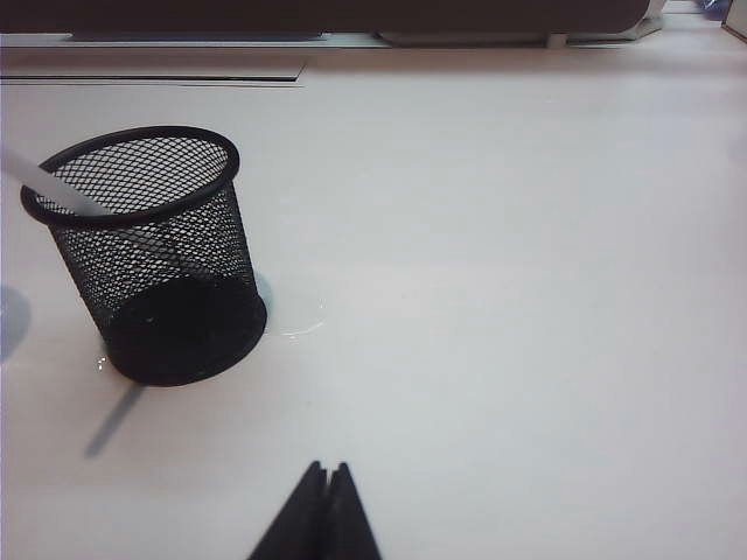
Would moving the gripper 210 mm in its pointing direction leave it still before the straw at <47, 186>? Return a boolean.
false
Could you work out how far sideways the hand has to go to line up with the straw at <47, 186>?
left 125 mm
